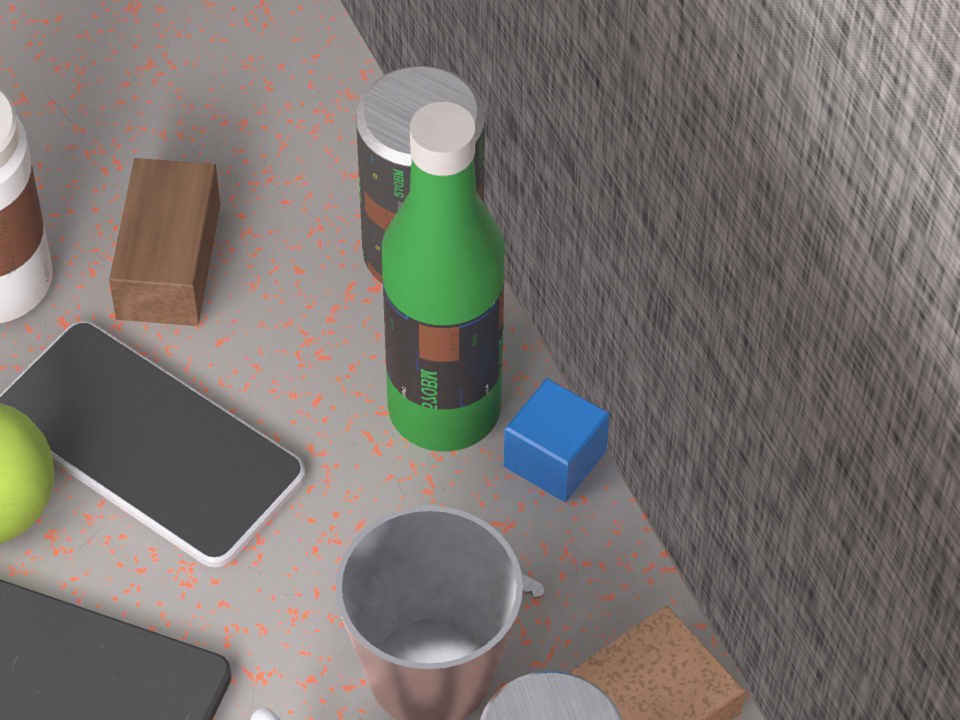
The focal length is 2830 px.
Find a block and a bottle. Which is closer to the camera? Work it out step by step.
Block: at (165, 242), depth ≈ 150.1 cm
Bottle: at (443, 292), depth ≈ 135.6 cm
Comparison: 135.6 < 150.1
Closer: bottle
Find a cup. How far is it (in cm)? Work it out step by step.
Pixel: (429, 609)
Opposite edges: (340, 613), (517, 613)
Span in the image = 517 − 340 = 177 px
Real span ≈ 8.3 cm
Distance from the camera = focal length × real span ÷ span in the image = 2830 × 8.3 ÷ 177 = 132.7 cm
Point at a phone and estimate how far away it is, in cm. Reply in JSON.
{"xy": [154, 444], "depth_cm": 146.4}
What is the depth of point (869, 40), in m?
1.622
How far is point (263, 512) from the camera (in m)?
1.441
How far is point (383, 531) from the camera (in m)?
1.352
